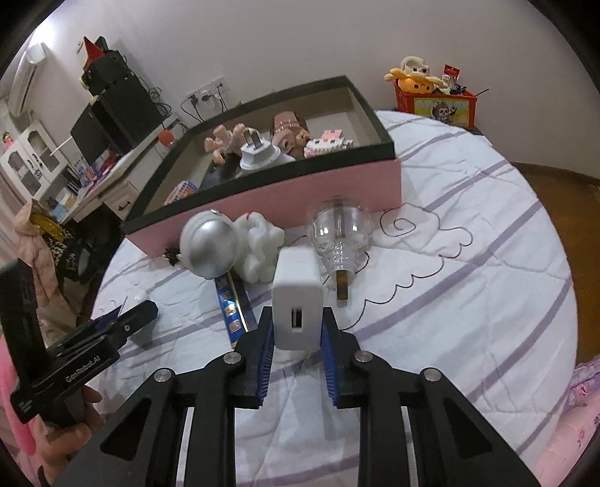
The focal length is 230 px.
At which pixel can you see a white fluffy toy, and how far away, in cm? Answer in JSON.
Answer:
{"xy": [259, 240], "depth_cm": 14.9}

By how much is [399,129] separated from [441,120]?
0.746 meters

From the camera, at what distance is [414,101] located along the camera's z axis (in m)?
0.642

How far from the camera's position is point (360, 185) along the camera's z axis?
0.155 metres

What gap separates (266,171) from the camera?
153 mm

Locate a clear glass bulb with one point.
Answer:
[339, 232]

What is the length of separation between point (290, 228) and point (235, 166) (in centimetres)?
14.6

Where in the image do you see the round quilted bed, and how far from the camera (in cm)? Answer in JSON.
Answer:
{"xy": [469, 300], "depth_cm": 11.1}

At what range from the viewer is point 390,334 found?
0.120 metres

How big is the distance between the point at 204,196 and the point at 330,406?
0.172 m

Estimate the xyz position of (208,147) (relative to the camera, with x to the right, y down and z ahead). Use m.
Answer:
(-0.103, -0.128, 0.235)

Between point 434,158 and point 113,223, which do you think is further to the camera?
point 113,223

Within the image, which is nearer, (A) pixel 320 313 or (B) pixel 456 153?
(A) pixel 320 313

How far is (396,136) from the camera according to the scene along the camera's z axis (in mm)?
222

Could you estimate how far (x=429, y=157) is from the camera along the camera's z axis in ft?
0.612

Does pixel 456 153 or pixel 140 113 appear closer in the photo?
pixel 456 153

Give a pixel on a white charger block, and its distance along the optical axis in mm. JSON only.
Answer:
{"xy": [298, 296], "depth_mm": 106}

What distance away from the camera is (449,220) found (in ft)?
0.475

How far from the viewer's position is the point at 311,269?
11.5 cm

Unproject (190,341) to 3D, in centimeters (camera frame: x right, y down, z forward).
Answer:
(-8.4, 6.7, 16.2)

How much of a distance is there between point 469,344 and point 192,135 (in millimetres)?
453

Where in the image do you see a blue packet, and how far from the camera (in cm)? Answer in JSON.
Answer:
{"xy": [231, 304], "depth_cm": 15.1}
